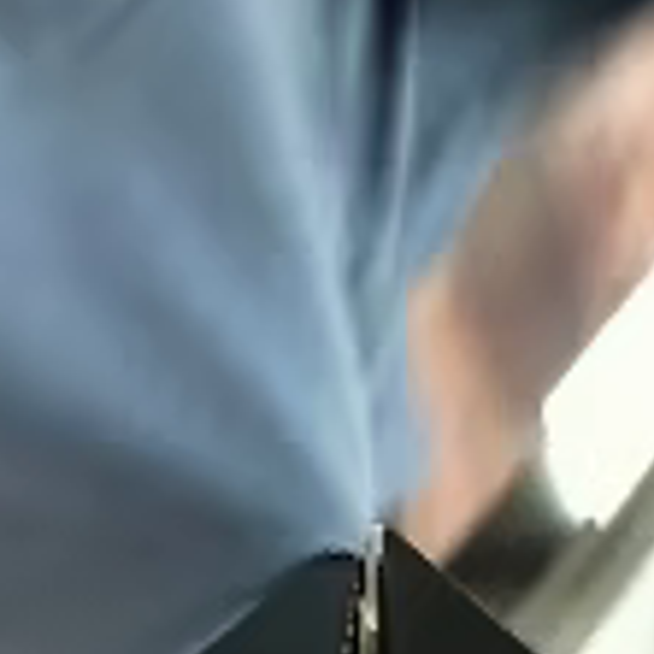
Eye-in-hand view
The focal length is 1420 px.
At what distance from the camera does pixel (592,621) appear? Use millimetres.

560 mm

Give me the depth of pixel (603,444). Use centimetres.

55.7 cm

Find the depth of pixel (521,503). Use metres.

0.525 m

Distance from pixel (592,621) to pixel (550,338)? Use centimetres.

12.0 cm

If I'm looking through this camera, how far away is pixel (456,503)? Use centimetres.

50.0 cm

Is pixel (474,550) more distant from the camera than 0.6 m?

No

